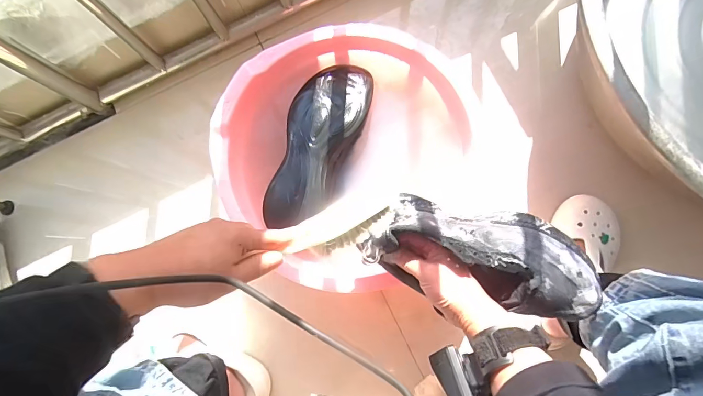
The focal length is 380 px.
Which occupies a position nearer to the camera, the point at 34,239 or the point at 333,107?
the point at 333,107

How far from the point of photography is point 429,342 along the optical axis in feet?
1.971

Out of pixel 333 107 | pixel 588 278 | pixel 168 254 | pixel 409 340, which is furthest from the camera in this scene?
pixel 409 340

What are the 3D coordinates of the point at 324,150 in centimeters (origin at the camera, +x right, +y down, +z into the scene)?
(-3.8, -6.5, 52.0)

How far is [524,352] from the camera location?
0.316m

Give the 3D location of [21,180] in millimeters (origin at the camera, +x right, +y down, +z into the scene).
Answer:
(-607, -31, 693)

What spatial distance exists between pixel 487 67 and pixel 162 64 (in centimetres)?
56.8

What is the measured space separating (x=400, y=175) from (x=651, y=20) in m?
0.446

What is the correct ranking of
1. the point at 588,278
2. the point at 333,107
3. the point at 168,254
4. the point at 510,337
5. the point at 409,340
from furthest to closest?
the point at 409,340 > the point at 333,107 > the point at 588,278 > the point at 510,337 > the point at 168,254

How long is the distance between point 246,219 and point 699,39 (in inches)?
27.79

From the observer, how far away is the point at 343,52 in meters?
0.572

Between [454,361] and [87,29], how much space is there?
702 mm

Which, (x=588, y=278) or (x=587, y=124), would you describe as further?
(x=587, y=124)

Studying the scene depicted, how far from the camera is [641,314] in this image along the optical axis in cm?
34.6

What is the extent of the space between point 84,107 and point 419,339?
705mm

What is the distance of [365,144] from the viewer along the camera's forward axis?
549 millimetres

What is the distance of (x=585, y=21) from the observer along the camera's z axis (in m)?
0.459

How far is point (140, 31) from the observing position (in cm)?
63.6

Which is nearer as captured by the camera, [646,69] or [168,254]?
[168,254]

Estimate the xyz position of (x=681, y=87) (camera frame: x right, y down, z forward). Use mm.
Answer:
(485, -162, 554)

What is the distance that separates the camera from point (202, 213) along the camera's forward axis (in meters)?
0.651

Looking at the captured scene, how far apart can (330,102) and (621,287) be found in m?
0.429

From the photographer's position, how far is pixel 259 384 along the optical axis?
0.569 m
